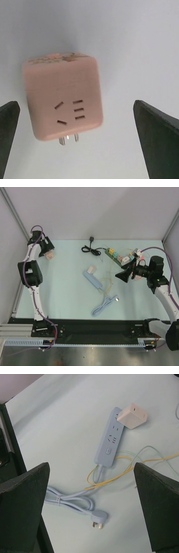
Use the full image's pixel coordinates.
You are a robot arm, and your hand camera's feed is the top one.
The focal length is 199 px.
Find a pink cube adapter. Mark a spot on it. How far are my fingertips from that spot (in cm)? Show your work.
Where the fingertips would meet: pixel (75, 102), depth ≈ 14.9 cm
Pink cube adapter: pixel (63, 97), depth ≈ 13.3 cm
Forward = object depth - fingertip depth = 13.3 - 14.9 = -1.6 cm
Right of the fingertips ≈ -0.8 cm
Down from the fingertips ≈ -0.5 cm
Straight-line distance = √(forward² + right² + down²) = √((-1.6)² + (-0.8)² + (-0.5)²) = 1.9 cm
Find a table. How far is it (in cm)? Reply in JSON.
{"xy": [158, 19], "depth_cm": 21.4}
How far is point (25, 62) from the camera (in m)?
0.174
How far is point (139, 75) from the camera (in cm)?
22.3
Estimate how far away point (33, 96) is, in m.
0.128
